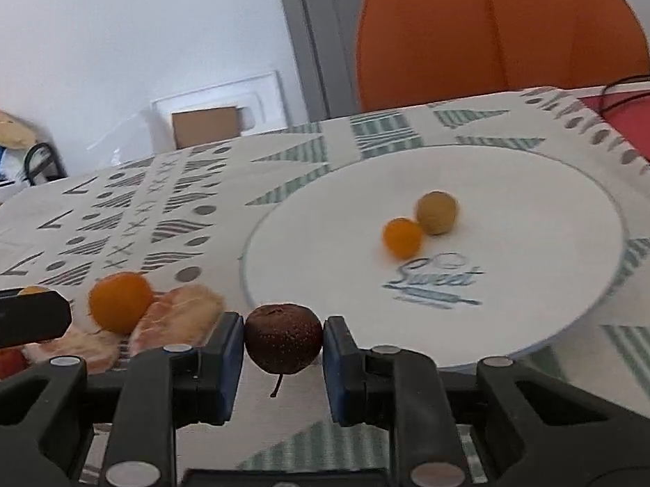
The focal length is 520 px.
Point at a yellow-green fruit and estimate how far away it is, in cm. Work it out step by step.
Location: (436, 211)
Opposite edges: (437, 191), (437, 235)
Size in pixels = 235 - 191 = 44 px
Physical size: about 2.6 cm
Distance = focal length * physical size / size in pixels = 520 * 2.6 / 44 = 30.7 cm
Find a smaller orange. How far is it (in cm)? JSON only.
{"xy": [119, 300], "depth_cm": 29.0}
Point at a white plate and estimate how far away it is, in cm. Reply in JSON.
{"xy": [533, 252], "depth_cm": 26.4}
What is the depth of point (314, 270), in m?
0.294
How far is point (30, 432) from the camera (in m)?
0.062
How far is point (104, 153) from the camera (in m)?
1.732
